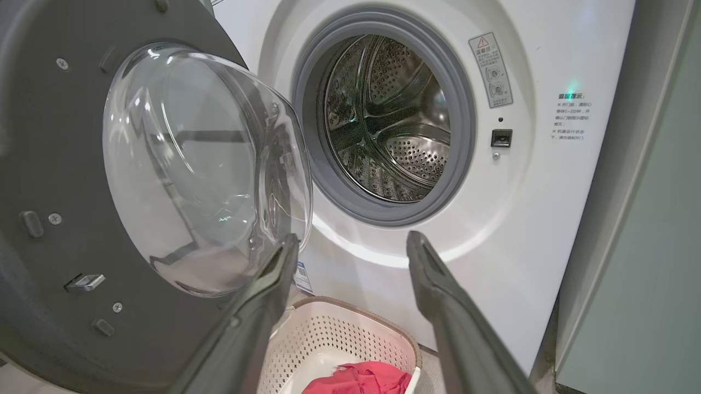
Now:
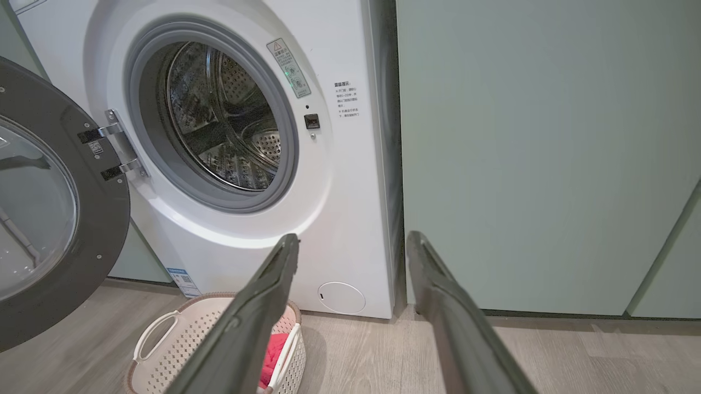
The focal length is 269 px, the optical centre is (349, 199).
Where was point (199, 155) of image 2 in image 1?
[339, 154]
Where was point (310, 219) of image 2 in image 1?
[462, 248]
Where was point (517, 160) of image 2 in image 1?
out of view
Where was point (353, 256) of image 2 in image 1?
[502, 308]
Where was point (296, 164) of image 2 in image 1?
[461, 183]
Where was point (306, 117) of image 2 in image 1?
[495, 132]
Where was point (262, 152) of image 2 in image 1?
[392, 157]
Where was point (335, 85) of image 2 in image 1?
[559, 97]
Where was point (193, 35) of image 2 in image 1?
[381, 28]
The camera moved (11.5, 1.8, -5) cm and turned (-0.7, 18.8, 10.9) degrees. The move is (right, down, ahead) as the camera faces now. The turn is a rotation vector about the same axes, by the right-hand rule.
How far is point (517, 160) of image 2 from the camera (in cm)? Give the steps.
In image 1: out of view, so can't triangulate
Depth ≈ 37.9 cm
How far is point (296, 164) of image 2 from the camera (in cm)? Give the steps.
In image 1: (461, 183)
Lens distortion: small
Without the rotation = (461, 183) rotated by (0.7, -18.8, -10.9) degrees = (363, 170)
Disparity in x = 363 − 296 = 67 px
Pixels from centre = 363 − 349 = 14 px
Depth = (focal length × move right − pixels from centre × move ahead) / disparity = (269 × 11.5 − 14 × (-5)) / 67 = (3093.5 − (-70)) / 67 = 3163.5 / 67 = 47.2 cm
